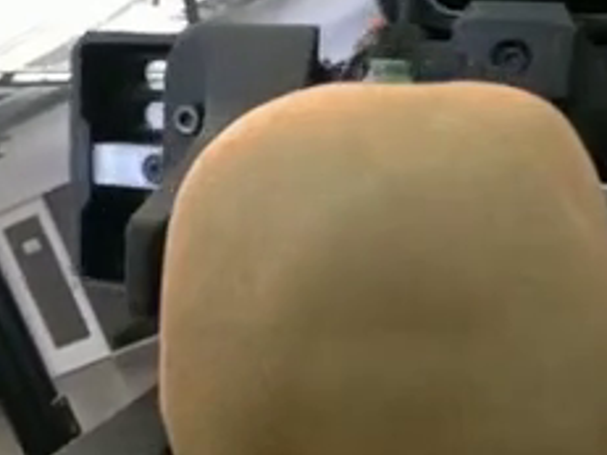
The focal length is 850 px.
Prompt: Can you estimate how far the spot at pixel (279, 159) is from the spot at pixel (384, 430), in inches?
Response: 1.0 in

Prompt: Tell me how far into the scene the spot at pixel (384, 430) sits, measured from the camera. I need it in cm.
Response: 7.5 cm

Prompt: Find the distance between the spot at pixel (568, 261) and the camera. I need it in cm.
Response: 7.6 cm

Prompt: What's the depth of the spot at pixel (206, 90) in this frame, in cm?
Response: 16.0 cm

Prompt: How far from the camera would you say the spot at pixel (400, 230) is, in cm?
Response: 7.4 cm

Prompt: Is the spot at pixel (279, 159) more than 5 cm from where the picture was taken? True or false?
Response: true

